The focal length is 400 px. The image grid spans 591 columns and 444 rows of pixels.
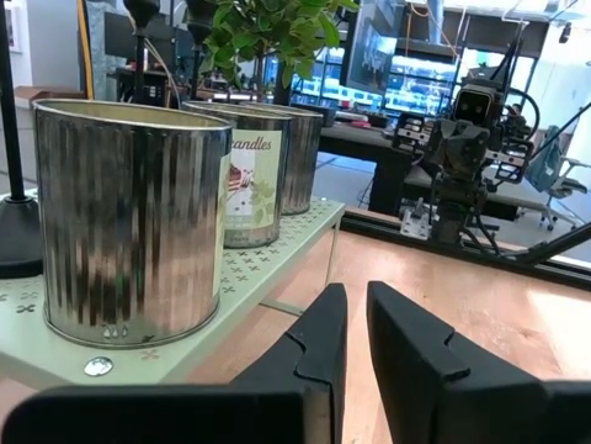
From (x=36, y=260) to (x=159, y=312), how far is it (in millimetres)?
85

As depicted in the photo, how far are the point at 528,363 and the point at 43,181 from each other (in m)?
0.480

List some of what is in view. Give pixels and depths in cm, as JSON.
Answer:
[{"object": "paper label", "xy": [249, 185], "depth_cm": 25.9}]

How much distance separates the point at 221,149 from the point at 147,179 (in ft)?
0.108

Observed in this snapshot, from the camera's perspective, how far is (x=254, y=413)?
1.41 inches

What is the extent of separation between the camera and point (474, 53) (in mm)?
5018

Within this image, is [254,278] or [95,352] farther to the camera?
[254,278]

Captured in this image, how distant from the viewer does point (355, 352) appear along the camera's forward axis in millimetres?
407

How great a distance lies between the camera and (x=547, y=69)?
4.938 m

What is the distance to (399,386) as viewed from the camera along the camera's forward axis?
0.077 metres

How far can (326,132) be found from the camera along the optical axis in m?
1.095

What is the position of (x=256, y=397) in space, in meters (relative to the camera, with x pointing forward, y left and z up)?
(0.035, 0.003, -0.016)

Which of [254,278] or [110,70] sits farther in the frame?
[110,70]

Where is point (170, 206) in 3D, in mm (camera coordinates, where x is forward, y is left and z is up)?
(153, 47, 6)

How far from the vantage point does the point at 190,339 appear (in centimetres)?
17.5

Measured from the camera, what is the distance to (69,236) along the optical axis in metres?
0.150

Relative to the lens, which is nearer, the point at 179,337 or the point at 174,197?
the point at 174,197
